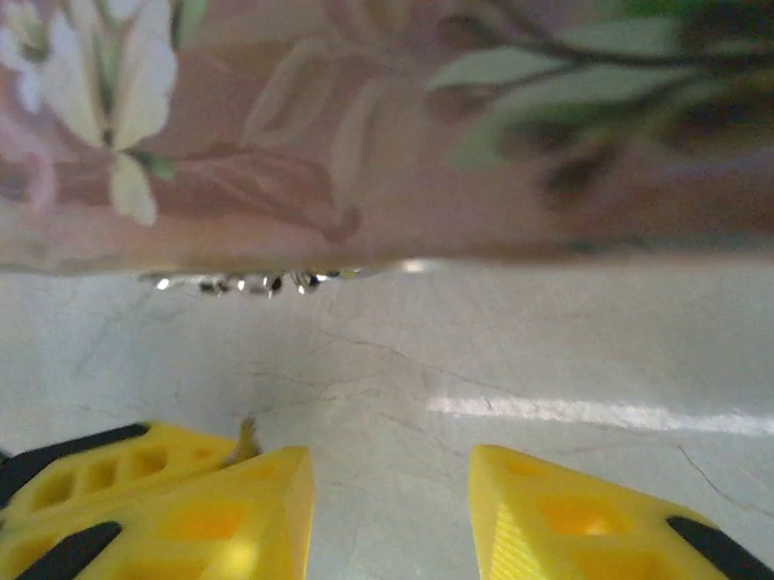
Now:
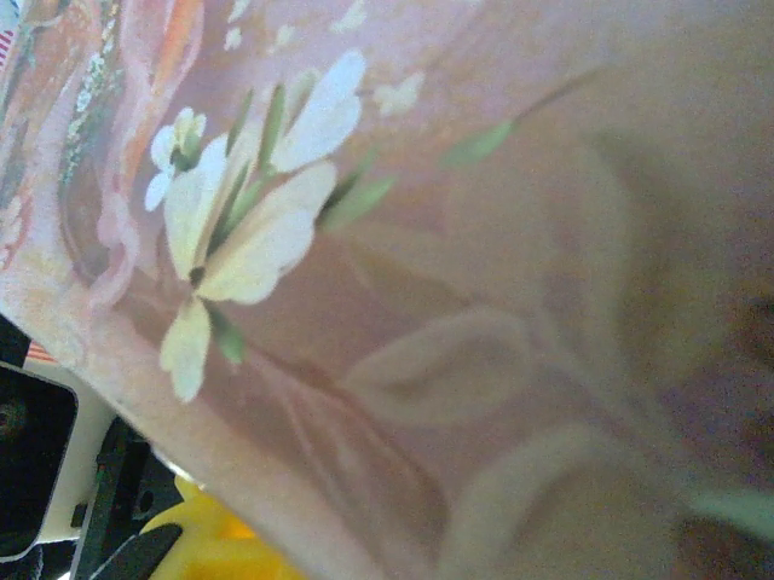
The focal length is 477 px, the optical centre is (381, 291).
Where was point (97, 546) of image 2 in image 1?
out of view
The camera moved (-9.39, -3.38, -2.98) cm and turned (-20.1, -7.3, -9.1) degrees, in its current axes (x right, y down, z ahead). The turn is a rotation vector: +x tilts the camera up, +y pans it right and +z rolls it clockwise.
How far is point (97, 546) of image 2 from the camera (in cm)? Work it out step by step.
Same point in image 1: out of view, so can't triangulate
Depth ≈ 13.5 cm
